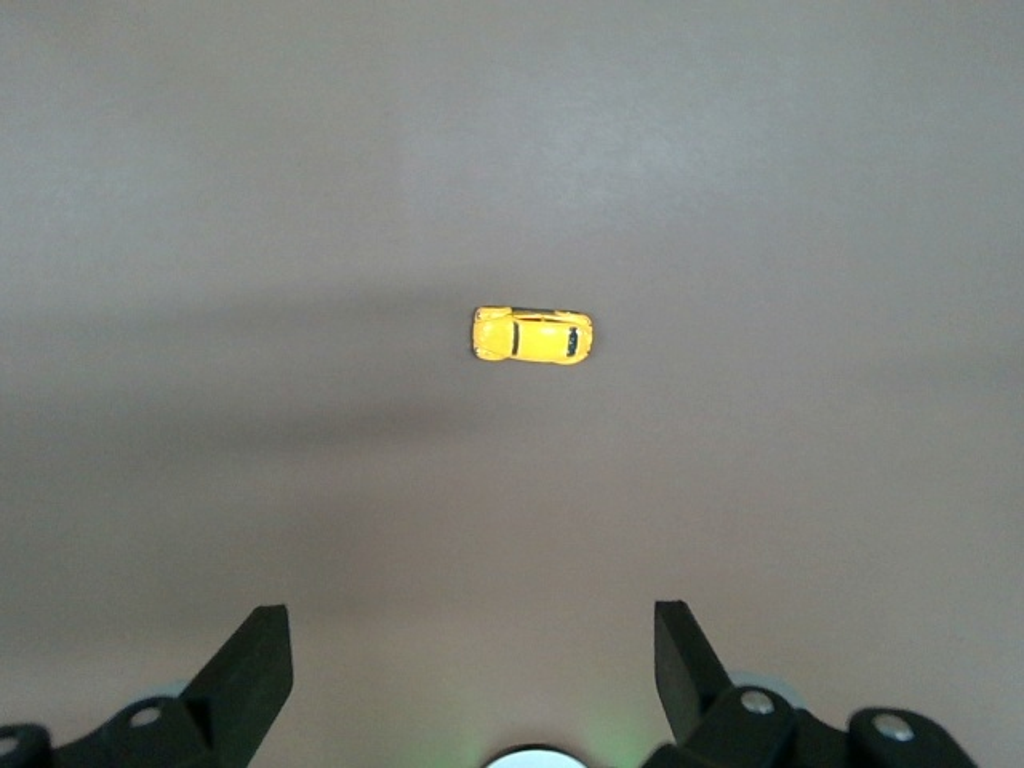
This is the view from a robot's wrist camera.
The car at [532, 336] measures 4.5 cm across.
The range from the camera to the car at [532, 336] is 54.1 cm.
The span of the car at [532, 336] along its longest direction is 10.8 cm.
